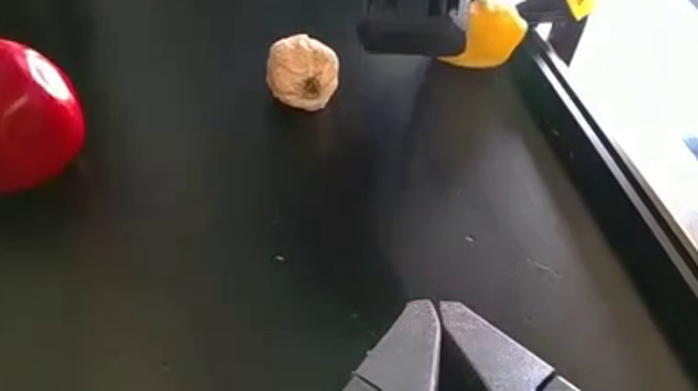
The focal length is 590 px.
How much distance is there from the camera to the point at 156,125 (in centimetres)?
33.2

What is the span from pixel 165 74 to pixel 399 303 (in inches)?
8.07

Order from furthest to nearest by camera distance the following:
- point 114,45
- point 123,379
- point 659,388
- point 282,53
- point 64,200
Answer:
point 114,45 → point 282,53 → point 64,200 → point 659,388 → point 123,379

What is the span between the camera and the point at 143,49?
0.380 metres

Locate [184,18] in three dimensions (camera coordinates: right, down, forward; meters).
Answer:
(-0.110, -0.119, 0.411)

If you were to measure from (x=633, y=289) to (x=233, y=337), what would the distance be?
20.2 centimetres

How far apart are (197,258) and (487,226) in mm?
149

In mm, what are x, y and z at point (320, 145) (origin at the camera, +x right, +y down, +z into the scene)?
(-16, -28, 340)

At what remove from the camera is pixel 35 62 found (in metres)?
0.268

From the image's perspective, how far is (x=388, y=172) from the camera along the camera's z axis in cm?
33.1

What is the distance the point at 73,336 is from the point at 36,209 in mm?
74

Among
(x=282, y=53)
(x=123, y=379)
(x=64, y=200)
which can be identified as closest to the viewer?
(x=123, y=379)

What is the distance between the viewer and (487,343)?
83 mm

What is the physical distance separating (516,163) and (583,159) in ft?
0.137

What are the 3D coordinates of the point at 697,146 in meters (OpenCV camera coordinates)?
(1.186, -0.167, 1.924)

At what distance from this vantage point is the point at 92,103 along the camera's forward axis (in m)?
0.338

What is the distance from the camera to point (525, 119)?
38.5 centimetres

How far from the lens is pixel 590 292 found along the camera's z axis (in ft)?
0.944

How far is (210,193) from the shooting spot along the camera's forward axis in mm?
302

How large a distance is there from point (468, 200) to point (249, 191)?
0.118 meters

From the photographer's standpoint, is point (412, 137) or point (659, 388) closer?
point (659, 388)

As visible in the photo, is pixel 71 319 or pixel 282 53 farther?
pixel 282 53

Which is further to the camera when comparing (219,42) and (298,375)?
(219,42)
